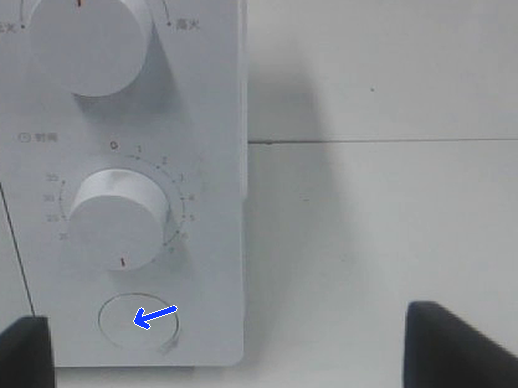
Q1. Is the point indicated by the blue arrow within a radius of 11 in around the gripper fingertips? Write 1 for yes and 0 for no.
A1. 1

